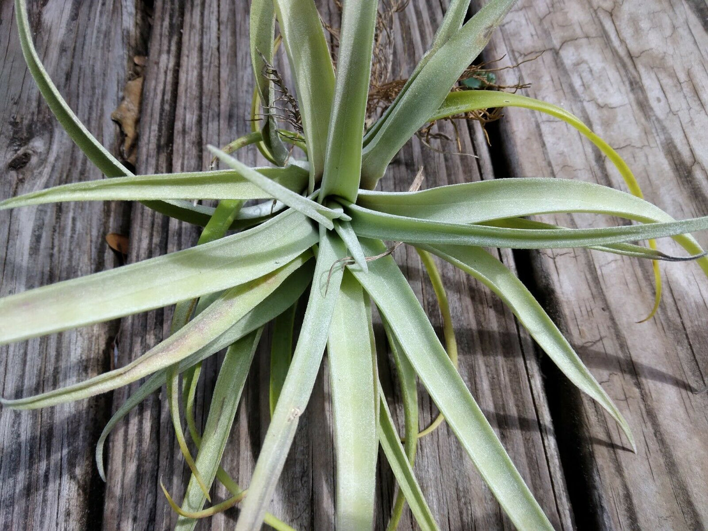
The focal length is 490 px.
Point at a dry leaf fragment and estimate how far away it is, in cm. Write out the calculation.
Location: (130, 117)
Edge pixels: (127, 160), (132, 79)
Size in the image = sqrt((132 - 127)^2 + (160 - 79)^2) = 81 px
Physical size: about 3.8 cm
Distance = focal length * physical size / size in the image = 490 * 3.8 / 81 = 23.0 cm
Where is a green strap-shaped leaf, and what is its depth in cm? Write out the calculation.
Location: (606, 249)
Edge pixels: (483, 222), (704, 255)
Size in the image = sqrt((704 - 483)^2 + (255 - 222)^2) = 223 px
Physical size: about 6.4 cm
Distance = focal length * physical size / size in the image = 490 * 6.4 / 223 = 14.1 cm
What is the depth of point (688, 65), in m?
0.213
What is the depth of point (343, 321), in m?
0.133
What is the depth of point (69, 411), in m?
0.181
